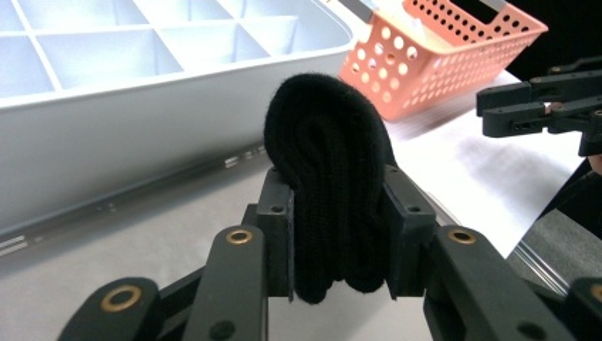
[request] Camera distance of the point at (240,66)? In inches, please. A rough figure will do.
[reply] 6 in.
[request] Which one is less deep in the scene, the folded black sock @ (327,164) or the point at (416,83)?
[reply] The folded black sock @ (327,164).
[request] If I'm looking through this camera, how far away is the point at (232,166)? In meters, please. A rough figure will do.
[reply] 0.21 m.
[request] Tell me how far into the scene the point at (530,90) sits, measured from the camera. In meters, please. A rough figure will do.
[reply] 0.26 m.
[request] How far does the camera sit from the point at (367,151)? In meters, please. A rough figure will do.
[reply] 0.08 m.
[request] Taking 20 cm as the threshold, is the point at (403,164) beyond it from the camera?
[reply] Yes.
